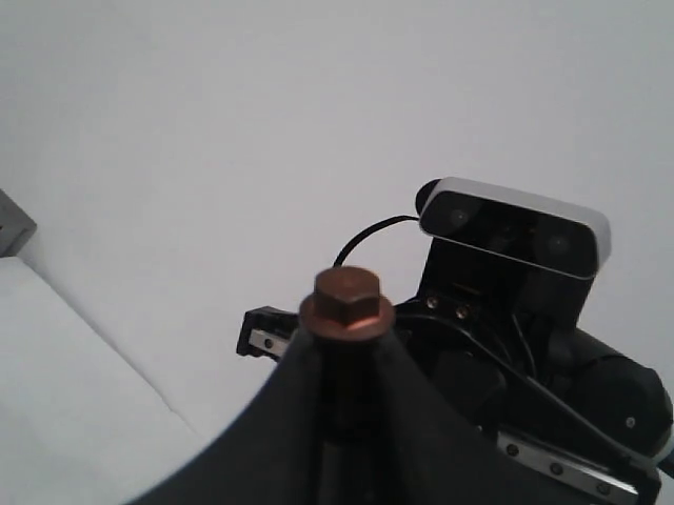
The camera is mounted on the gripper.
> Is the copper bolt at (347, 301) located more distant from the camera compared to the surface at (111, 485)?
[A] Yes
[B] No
[B] No
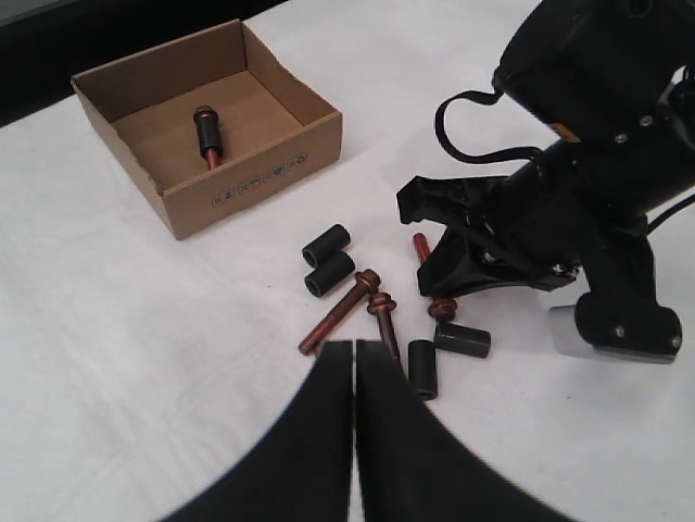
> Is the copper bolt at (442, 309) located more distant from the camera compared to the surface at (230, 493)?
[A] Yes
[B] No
[A] Yes
